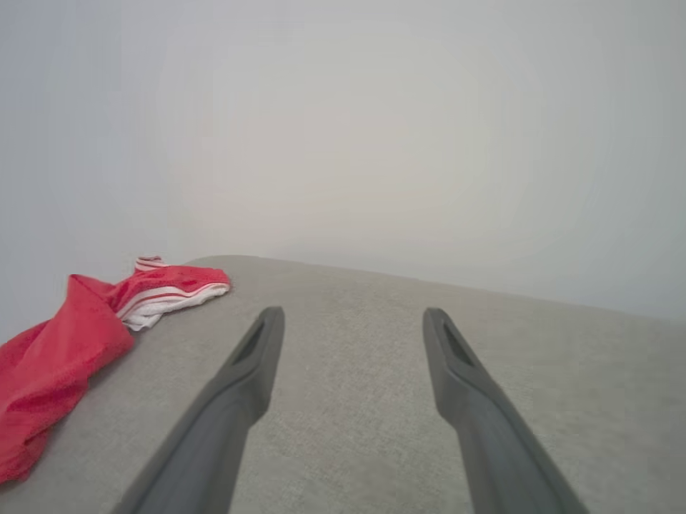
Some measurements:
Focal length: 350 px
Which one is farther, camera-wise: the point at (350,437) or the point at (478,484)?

point at (350,437)

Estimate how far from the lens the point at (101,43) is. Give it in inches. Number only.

27.5

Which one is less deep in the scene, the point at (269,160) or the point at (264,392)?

point at (264,392)

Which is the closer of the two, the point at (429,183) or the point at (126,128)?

point at (429,183)

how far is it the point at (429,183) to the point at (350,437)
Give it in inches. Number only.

16.8

